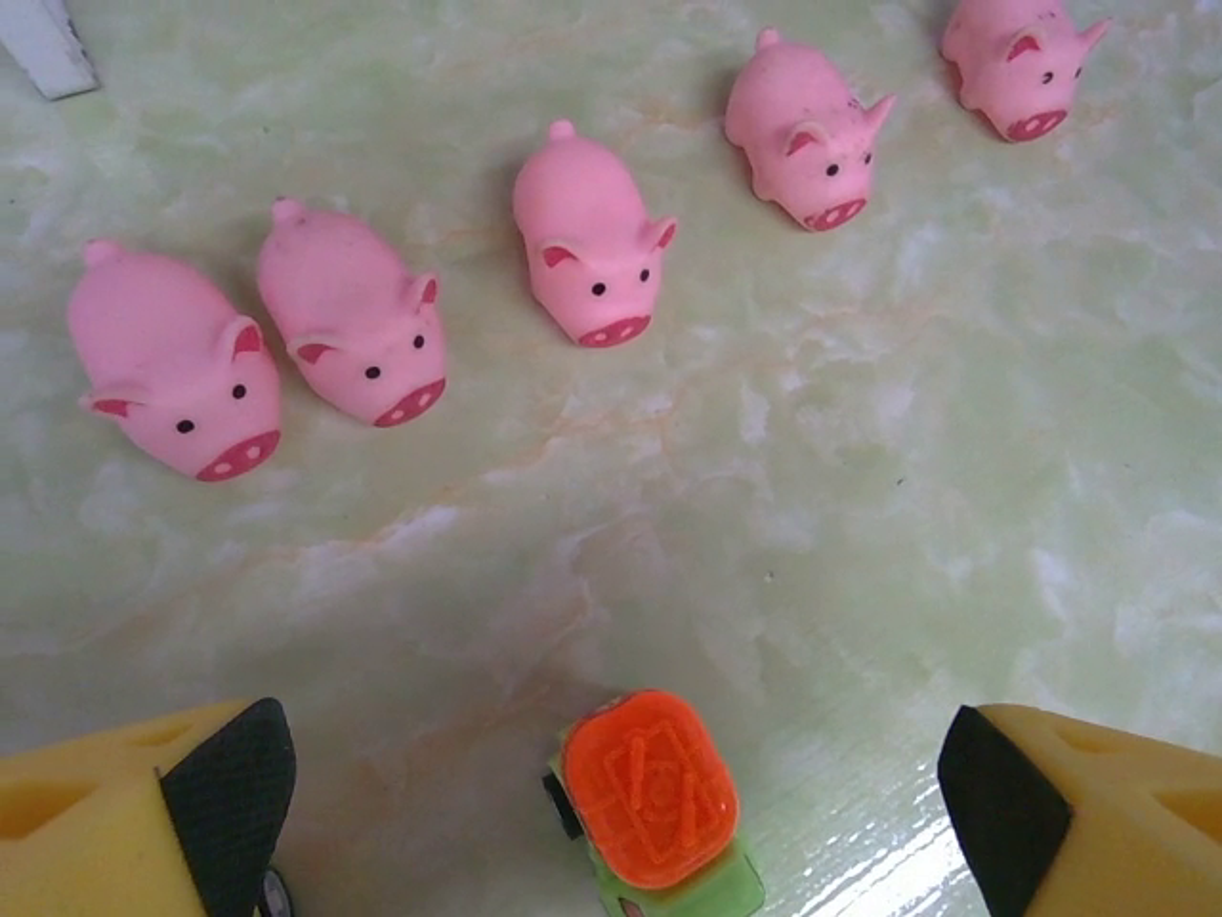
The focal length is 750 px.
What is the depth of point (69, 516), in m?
0.15
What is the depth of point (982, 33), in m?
0.21
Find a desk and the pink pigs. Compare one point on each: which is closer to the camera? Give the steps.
Desk: pixel (917, 497), depth ≈ 18.6 cm
Pink pigs: pixel (589, 237), depth ≈ 16.2 cm
Comparison: 16.2 < 18.6
Closer to the camera: pink pigs
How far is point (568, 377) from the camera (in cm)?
17.9
